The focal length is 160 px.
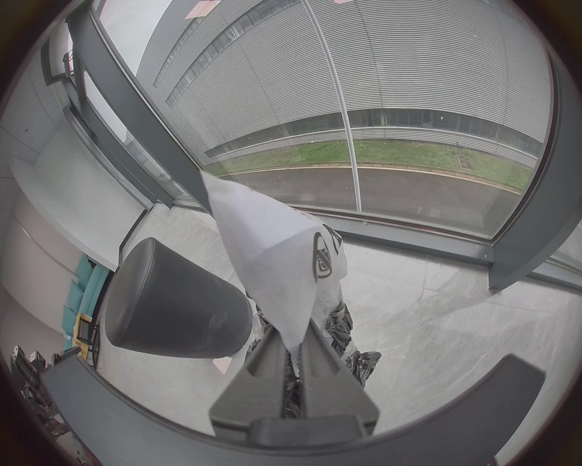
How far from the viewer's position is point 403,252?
0.509 m

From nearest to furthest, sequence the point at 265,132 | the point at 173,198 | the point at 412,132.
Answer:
1. the point at 412,132
2. the point at 265,132
3. the point at 173,198

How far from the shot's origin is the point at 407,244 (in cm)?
47.5

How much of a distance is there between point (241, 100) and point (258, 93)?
0.229 feet

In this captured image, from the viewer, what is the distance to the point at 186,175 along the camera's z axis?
78.2cm

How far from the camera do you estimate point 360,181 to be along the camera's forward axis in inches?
17.53

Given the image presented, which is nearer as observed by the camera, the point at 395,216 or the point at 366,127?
the point at 366,127

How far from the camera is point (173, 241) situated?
1.311 m

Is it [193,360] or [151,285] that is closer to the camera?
[151,285]

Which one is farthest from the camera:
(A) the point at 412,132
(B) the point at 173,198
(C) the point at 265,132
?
(B) the point at 173,198

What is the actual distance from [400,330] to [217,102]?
0.939m

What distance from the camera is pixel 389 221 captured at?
0.525m

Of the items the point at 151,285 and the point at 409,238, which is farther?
the point at 409,238

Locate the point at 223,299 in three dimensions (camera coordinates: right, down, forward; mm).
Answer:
(-212, 210, 453)

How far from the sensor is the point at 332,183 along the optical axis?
50.8 cm

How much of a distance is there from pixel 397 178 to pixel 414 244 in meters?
0.254

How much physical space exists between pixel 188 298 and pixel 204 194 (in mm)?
782

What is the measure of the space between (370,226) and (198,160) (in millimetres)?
931

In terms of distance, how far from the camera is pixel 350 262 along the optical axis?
0.576 m

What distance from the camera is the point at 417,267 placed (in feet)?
1.502

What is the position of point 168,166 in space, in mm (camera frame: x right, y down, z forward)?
(-669, -363, 684)

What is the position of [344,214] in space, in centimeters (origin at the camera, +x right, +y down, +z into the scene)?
(22.1, -7.4, 62.5)

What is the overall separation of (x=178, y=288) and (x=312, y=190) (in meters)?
0.534
